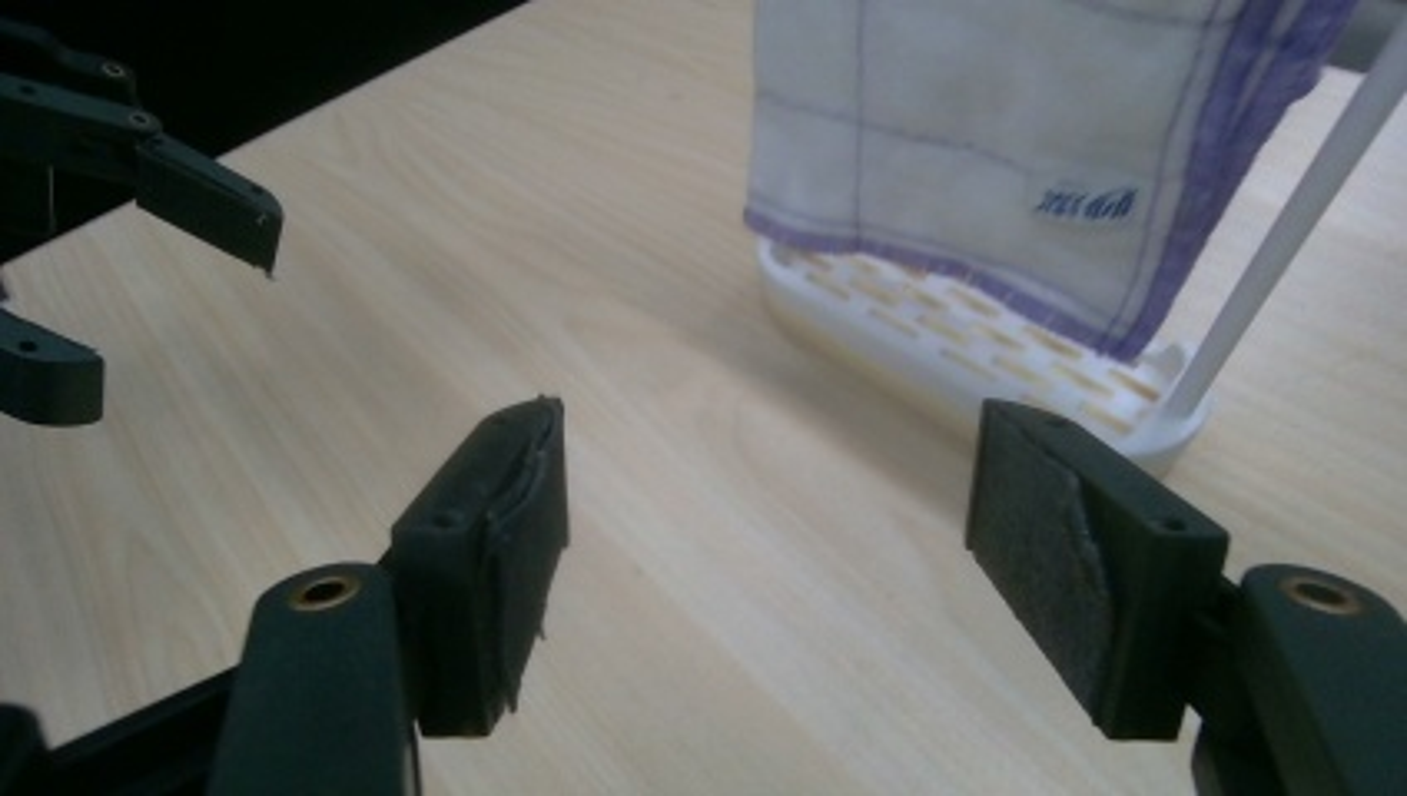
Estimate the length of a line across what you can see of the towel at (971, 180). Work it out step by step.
True size ~ 12.9 cm
Opposite edges: (751, 180), (1239, 180)
Size in pixels = 1239 - 751 = 488 px
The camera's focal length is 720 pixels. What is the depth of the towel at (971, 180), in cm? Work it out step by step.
Distance = focal length * true size / size in pixels = 720 * 12.9 / 488 = 19.0 cm
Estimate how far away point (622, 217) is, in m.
0.345
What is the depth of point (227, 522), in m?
0.262
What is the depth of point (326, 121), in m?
0.444
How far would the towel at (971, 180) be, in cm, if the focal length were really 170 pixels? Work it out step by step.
Distance = focal length * true size / size in pixels = 170 * 12.9 / 488 = 4.5 cm
